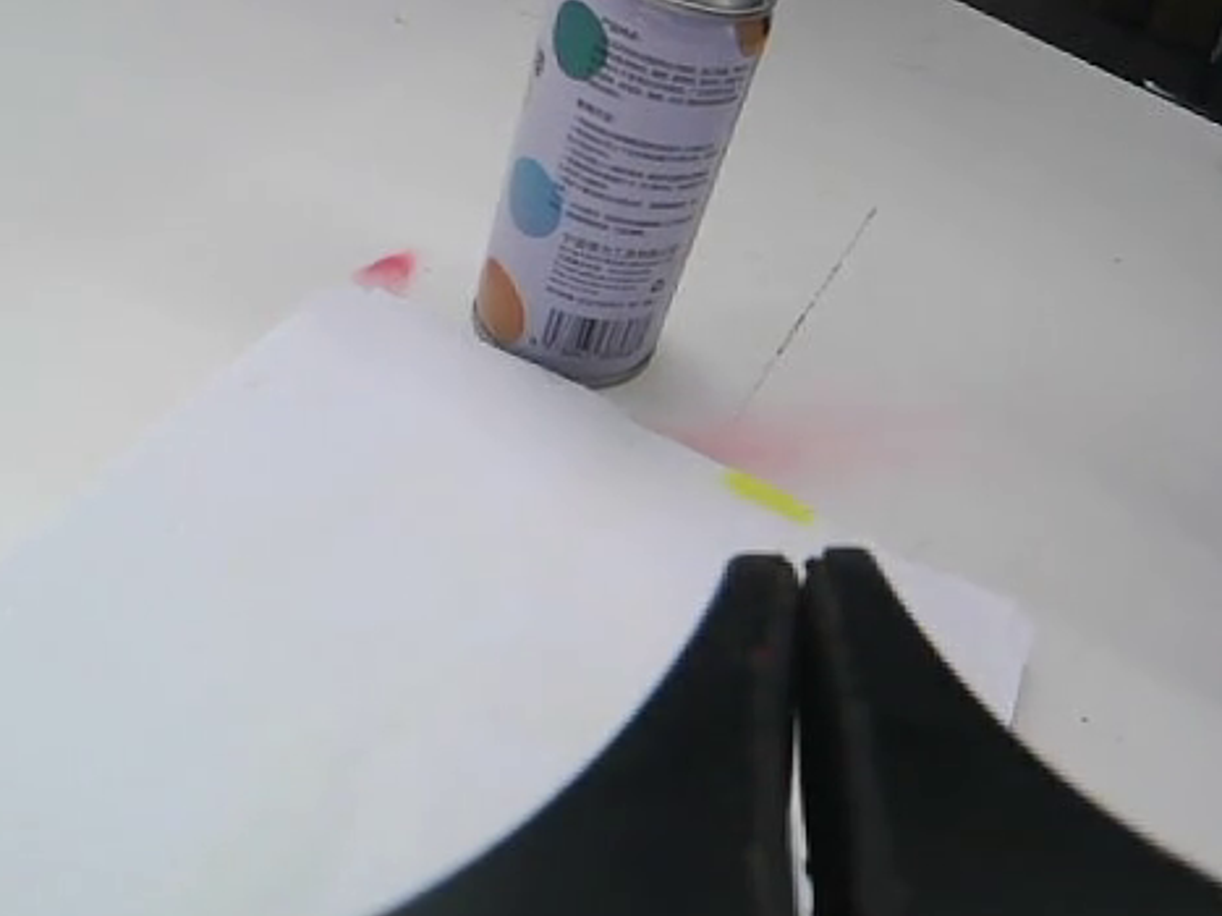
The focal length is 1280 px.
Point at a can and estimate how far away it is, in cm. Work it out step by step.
Pixel: (616, 150)
Edges: (530, 76), (734, 134)
Apparent size = √((734 - 530)² + (134 - 76)²) = 212 px
True size ≈ 5.9 cm
Depth = focal length · true size / apparent size = 1280 · 5.9 / 212 = 35.6 cm
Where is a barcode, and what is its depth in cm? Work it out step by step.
Pixel: (579, 333)
Edges: (542, 331), (644, 337)
Apparent size = √((644 - 542)² + (337 - 331)²) = 102 px
True size ≈ 3.1 cm
Depth = focal length · true size / apparent size = 1280 · 3.1 / 102 = 38.9 cm
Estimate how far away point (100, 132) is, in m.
0.419
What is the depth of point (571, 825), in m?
0.071
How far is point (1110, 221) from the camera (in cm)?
63.8
